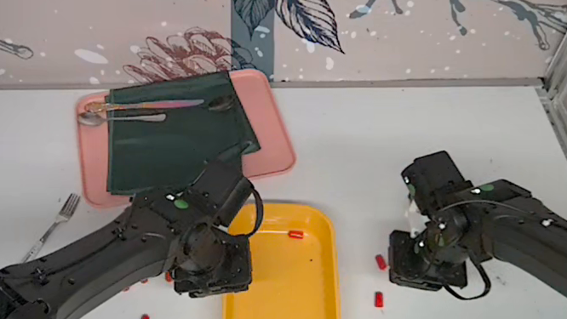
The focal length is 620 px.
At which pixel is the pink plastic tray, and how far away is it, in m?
(274, 154), 1.111 m
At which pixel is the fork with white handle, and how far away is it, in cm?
(67, 210), 105.2 cm
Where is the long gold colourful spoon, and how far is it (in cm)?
(94, 104), 120.4 cm
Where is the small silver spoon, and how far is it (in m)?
(88, 117), 1.163 m
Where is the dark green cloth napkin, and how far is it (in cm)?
(139, 152), 112.2 cm
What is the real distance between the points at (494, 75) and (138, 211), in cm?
92.8
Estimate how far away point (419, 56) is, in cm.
123.6
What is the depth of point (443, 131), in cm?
115.9
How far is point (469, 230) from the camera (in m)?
0.67
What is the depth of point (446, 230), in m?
0.69
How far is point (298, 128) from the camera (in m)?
1.16
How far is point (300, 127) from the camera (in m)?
1.17
